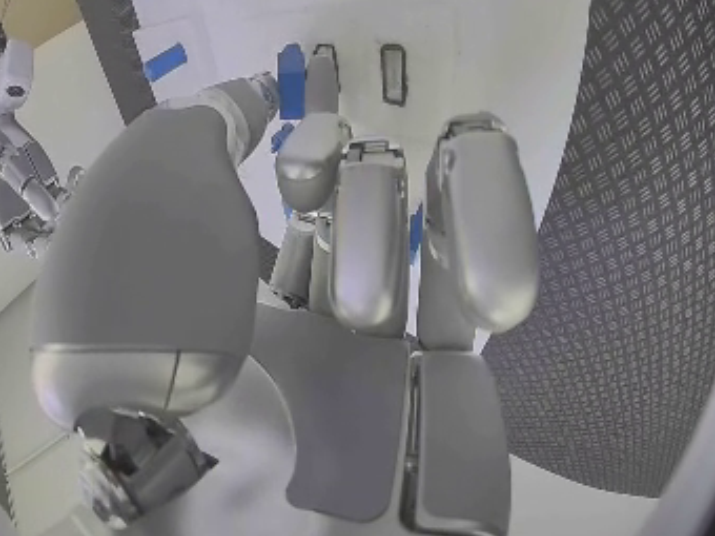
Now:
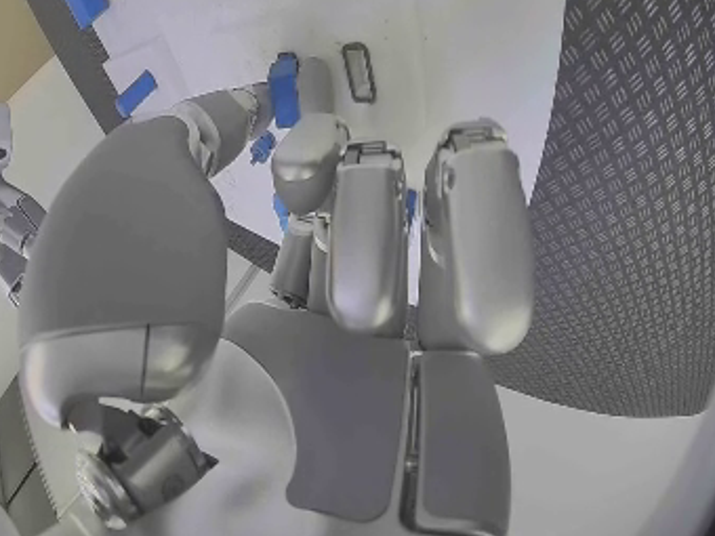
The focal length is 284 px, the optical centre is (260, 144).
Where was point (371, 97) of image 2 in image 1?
[401, 100]
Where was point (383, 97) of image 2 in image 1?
[413, 101]
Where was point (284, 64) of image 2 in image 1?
[323, 55]
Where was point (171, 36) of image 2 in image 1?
[211, 13]
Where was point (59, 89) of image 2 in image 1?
[81, 52]
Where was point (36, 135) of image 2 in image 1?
[49, 95]
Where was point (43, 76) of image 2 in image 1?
[68, 37]
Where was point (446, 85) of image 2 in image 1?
[473, 100]
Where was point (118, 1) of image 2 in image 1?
out of view
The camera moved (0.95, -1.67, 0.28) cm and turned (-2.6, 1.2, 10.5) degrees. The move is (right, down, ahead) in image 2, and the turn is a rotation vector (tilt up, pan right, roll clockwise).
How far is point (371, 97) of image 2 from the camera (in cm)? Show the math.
Same point in image 1: (401, 100)
Lens distortion: too large to triangulate
Depth by eye ≈ 11.8 cm
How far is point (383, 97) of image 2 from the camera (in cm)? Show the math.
Same point in image 1: (413, 101)
Lens distortion: too large to triangulate
Depth by eye ≈ 11.5 cm
